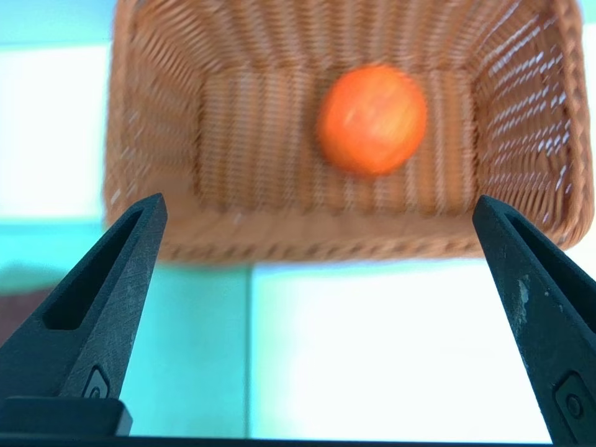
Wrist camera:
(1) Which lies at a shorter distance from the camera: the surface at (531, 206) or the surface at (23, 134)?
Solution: the surface at (531, 206)
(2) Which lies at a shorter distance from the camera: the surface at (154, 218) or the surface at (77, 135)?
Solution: the surface at (154, 218)
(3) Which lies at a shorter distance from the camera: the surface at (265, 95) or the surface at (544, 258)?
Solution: the surface at (544, 258)
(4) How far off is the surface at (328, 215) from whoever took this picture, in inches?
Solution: 12.1 inches
